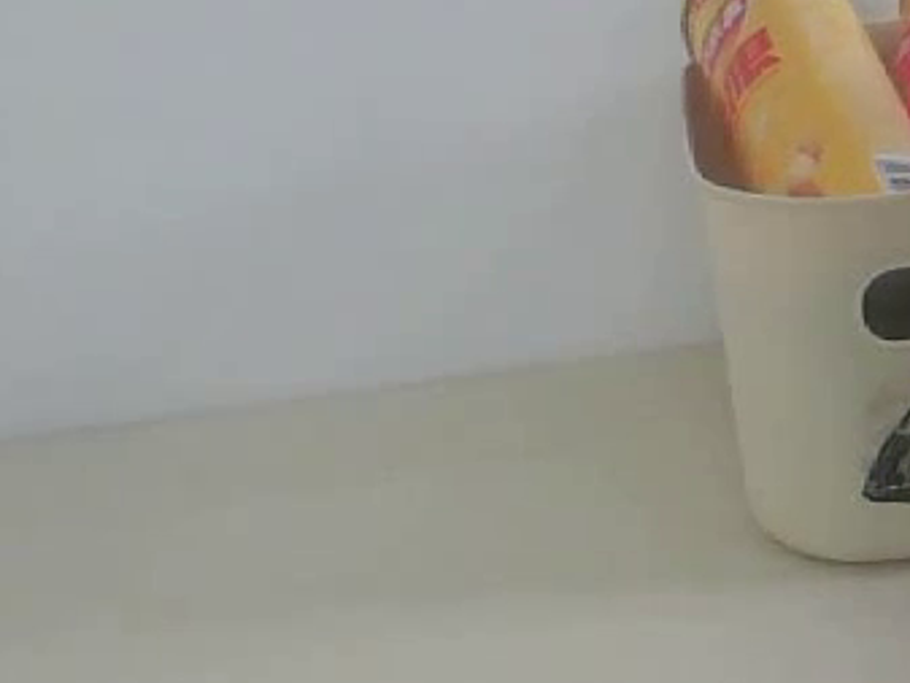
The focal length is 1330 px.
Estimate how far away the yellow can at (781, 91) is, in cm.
50.1
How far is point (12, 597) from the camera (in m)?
0.56
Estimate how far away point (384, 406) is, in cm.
67.7
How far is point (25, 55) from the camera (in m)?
0.58
